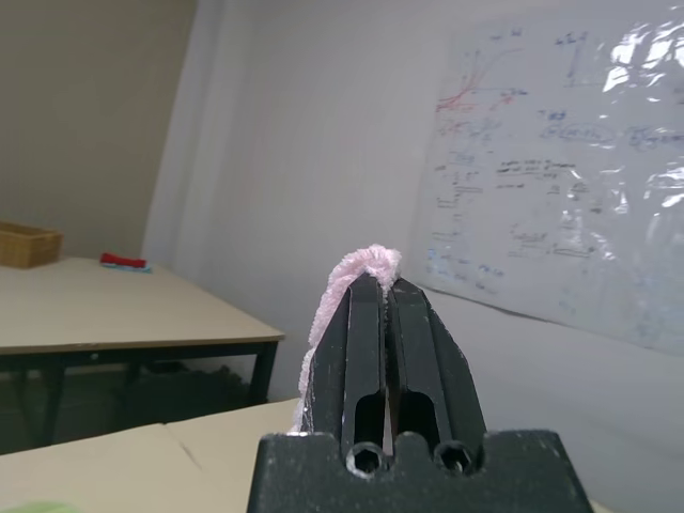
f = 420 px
Query: Next: the spot at pixel (300,95) or the spot at pixel (493,230), which is closer to the camera?
Result: The spot at pixel (493,230) is the nearer one.
Query: How far does the camera sit from the spot at pixel (228,142)? (in metres)
Result: Maybe 2.46 meters.
Query: Depth to the spot at pixel (410,425), please. (in metres)
Result: I'd say 0.09 meters.
Query: If I'm looking through this camera, how far away is the spot at pixel (561,81)? (in metres)
Result: The camera is 1.26 meters from the spot at pixel (561,81).
Query: camera to the spot at pixel (483,59) distance pls
(in metres)
Result: Somewhere near 1.44 meters.
Query: What's the camera depth reading for the spot at pixel (221,66)? (in metres)
Result: I'd estimate 2.51 meters.
Query: how far apart the spot at pixel (493,230) and the spot at pixel (228,142)
(in metres)
Result: Roughly 1.69 meters in a straight line.
Query: How distant is the spot at pixel (410,425) from the spot at pixel (483,59)? (in metres)
Result: About 1.61 meters.
